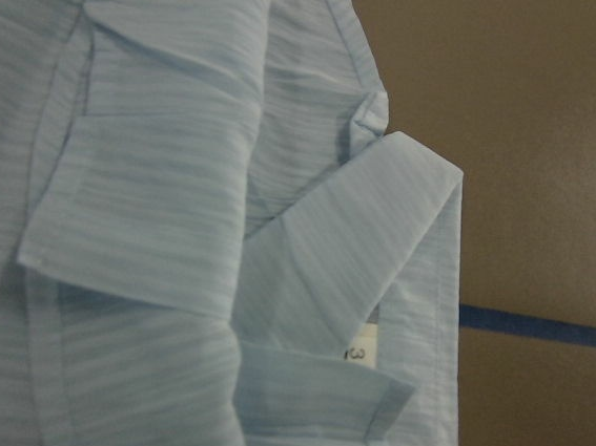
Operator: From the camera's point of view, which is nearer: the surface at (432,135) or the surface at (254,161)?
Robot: surface at (254,161)
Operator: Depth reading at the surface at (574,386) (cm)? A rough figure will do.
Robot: 23
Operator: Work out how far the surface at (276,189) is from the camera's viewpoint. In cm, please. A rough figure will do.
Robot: 19
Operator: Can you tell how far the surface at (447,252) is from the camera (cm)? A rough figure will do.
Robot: 21
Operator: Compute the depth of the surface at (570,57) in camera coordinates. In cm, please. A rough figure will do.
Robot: 30
